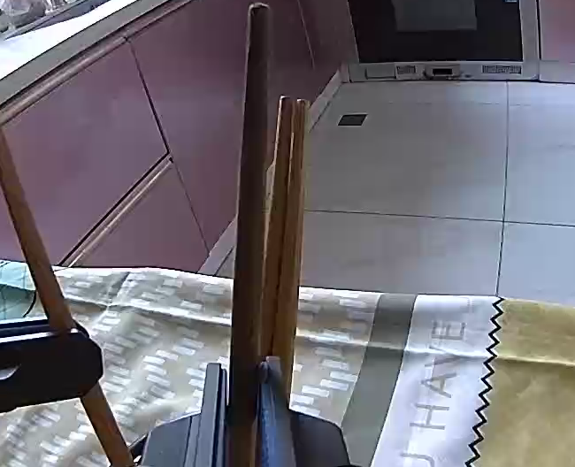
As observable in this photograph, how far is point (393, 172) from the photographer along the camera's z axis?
6.026ft

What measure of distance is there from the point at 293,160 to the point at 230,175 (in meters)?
1.440

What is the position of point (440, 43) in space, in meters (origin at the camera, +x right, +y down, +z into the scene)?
(0.689, -0.839, 2.253)

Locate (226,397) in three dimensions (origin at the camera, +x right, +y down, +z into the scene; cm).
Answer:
(-1.2, 3.5, 11.0)

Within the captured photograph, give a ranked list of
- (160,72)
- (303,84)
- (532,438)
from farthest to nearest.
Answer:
(303,84)
(160,72)
(532,438)

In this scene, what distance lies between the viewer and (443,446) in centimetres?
25.2

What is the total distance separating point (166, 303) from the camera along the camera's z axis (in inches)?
14.75

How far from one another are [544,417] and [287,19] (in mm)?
1907

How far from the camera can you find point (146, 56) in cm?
119.6

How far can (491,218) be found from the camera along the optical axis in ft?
5.046

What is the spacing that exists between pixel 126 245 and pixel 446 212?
95.2cm

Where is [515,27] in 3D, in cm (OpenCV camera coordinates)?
(98.8, -87.4, 206.7)

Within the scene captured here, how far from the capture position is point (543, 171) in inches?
65.61

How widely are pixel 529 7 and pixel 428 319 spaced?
2.161 m

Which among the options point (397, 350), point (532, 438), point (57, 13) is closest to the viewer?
point (532, 438)

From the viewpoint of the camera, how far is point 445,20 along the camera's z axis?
2.175 metres

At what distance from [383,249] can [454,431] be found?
1.289 metres

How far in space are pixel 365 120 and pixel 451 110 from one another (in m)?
0.361

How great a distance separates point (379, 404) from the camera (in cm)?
28.3

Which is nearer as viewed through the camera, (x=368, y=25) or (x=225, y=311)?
(x=225, y=311)

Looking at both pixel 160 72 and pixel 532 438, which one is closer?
pixel 532 438

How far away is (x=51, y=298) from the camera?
130 mm

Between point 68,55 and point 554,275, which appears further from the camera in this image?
point 554,275
